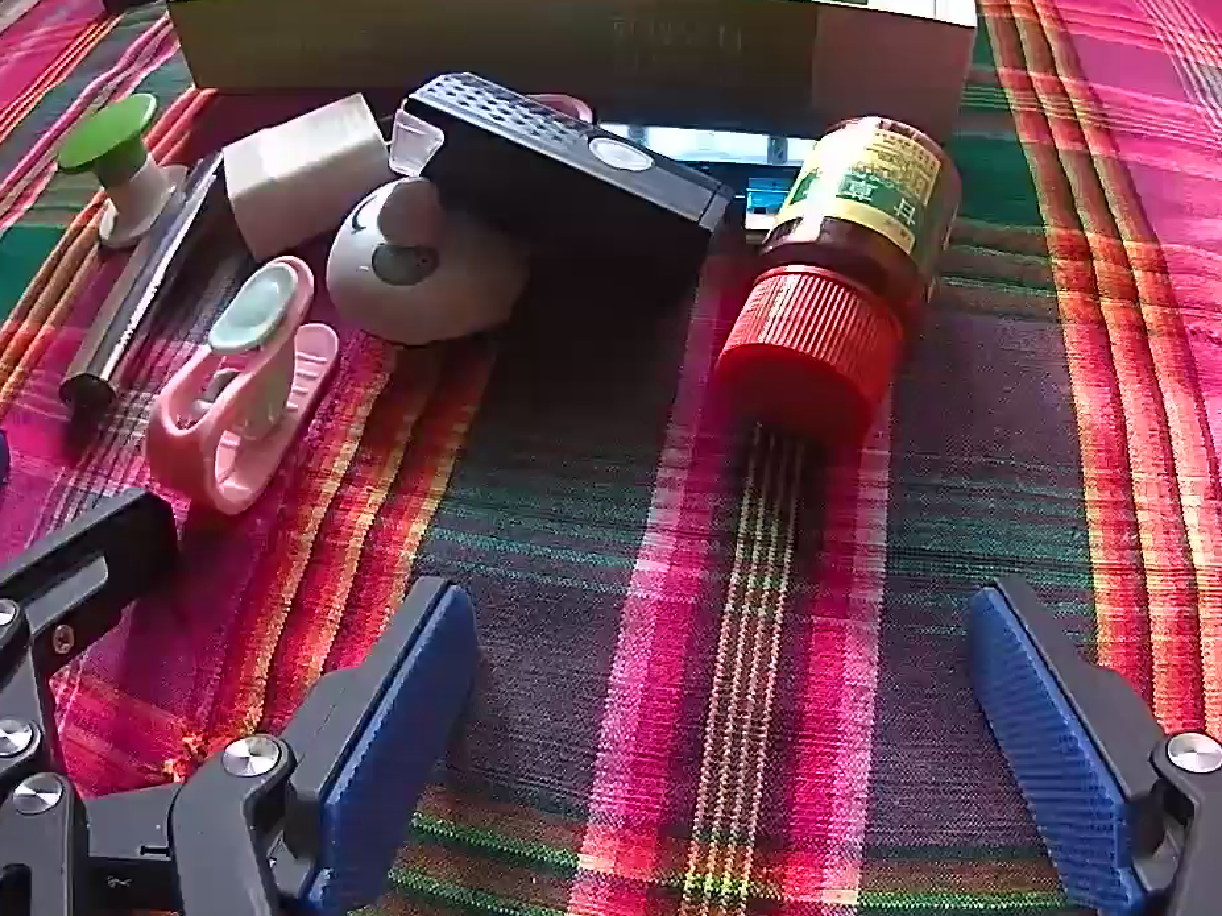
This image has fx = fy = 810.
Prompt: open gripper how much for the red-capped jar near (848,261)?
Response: 2.9 cm.

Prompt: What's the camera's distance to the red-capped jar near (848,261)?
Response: 12.8 cm.

